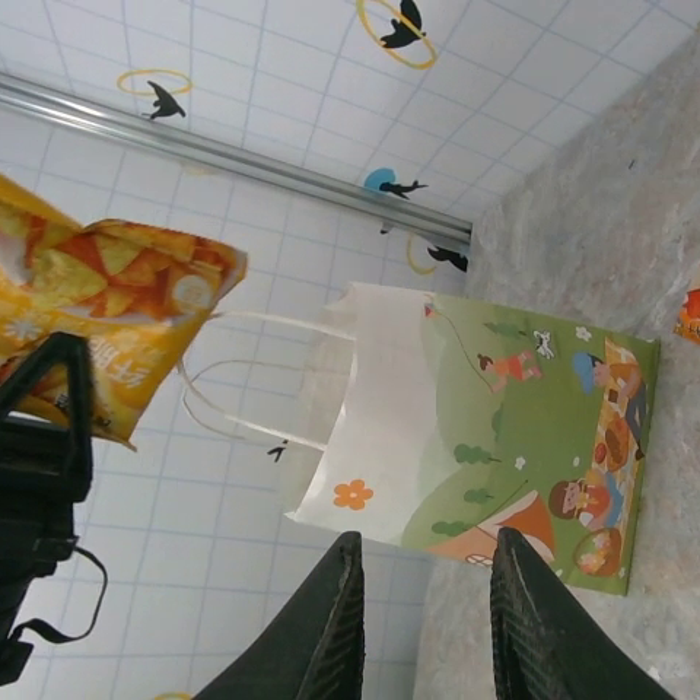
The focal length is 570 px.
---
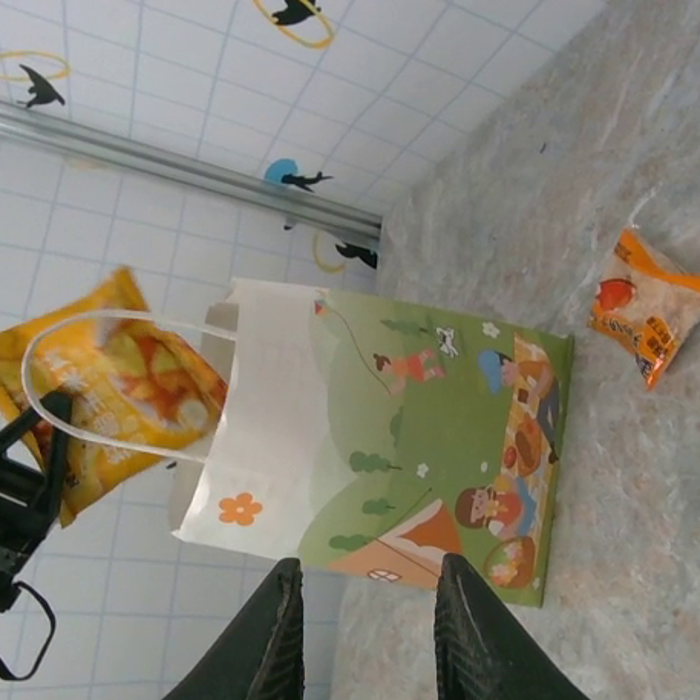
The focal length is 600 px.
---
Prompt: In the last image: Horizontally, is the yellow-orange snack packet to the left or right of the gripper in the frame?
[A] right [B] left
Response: A

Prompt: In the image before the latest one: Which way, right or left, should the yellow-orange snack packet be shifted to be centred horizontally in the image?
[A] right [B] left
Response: A

